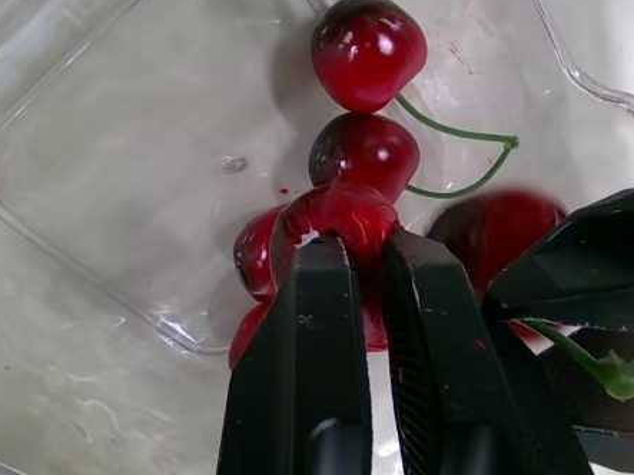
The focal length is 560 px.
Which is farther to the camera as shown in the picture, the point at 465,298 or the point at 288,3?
the point at 288,3

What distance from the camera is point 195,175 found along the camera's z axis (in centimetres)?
16.2

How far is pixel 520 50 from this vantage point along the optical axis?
19.1 cm

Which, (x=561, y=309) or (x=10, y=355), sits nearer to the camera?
(x=561, y=309)

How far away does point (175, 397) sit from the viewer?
184 mm

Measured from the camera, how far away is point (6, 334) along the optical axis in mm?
157

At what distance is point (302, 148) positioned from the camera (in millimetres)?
171

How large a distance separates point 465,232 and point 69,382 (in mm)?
124

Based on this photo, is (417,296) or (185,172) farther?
(185,172)

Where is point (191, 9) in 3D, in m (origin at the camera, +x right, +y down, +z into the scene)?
(-0.033, -0.060, 0.144)

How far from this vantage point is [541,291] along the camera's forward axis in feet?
0.261

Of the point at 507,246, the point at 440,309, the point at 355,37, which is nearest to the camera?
the point at 440,309

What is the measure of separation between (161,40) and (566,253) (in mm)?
112

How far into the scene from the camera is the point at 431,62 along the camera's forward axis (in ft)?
0.588

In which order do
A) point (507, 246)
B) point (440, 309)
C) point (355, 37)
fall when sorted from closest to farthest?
point (440, 309), point (507, 246), point (355, 37)

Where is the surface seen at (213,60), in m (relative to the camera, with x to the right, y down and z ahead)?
(-0.028, -0.048, 0.152)

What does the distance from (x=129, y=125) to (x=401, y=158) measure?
0.246 ft

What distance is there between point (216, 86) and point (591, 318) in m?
0.114

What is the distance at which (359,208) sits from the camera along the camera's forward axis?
0.332 ft

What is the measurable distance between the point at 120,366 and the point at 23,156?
0.069 metres

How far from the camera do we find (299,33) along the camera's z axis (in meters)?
0.158

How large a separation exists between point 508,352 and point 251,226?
106mm

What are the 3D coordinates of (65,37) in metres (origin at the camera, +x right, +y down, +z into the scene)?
(-0.062, -0.049, 0.135)
